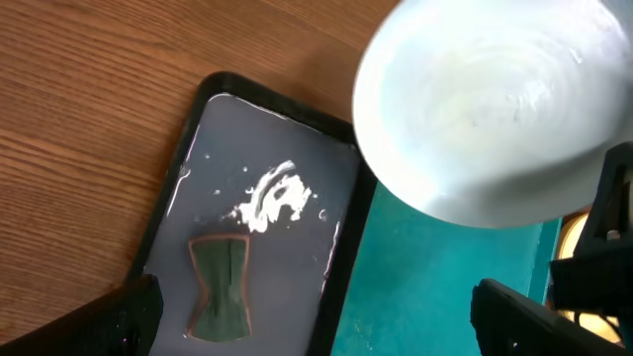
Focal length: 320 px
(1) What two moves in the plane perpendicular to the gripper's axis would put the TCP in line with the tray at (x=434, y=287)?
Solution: 13.8 centimeters right, 21.1 centimeters down.
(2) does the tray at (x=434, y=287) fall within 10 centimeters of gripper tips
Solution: No.
